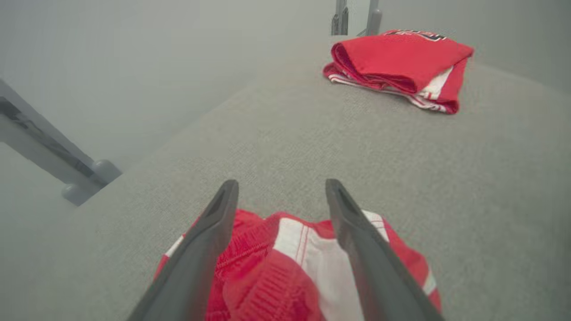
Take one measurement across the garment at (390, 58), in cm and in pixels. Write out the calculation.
Real size: about 18.3 cm
Endpoints: (336, 43), (462, 80)
Size in pixels = sqrt((462 - 336)^2 + (80 - 43)^2) = 131 px
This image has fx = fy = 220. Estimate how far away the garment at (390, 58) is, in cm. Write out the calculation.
Distance = focal length * real size / size in pixels = 220 * 18.3 / 131 = 30.7 cm
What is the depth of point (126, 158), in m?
0.540
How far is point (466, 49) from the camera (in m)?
0.342
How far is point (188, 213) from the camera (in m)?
0.224
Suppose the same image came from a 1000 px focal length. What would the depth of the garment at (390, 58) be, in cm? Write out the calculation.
Distance = focal length * real size / size in pixels = 1000 * 18.3 / 131 = 139.7 cm
